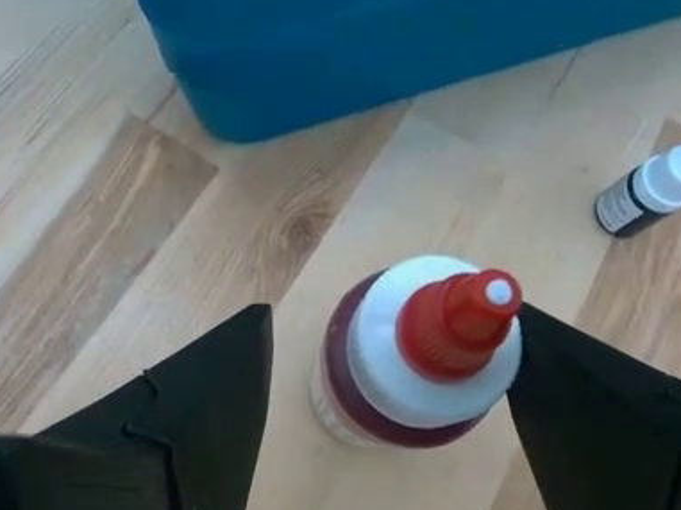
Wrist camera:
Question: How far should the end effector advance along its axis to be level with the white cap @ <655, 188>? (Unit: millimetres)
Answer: Looks like 79 millimetres.

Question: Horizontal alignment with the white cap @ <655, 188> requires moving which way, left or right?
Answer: Going by the photo, right.

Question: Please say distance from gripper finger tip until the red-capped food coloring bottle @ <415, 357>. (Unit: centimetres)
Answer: I estimate 1.6 centimetres.

